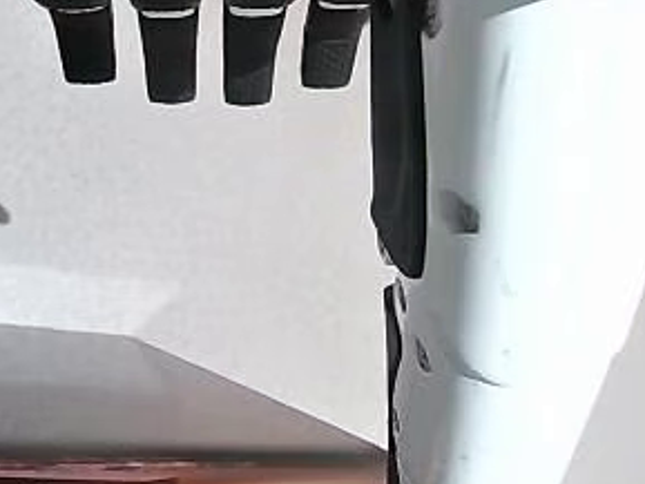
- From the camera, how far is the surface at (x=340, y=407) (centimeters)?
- 88.0 centimeters.
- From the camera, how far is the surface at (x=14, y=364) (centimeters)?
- 45.0 centimeters.
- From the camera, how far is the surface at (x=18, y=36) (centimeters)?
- 65.7 centimeters.
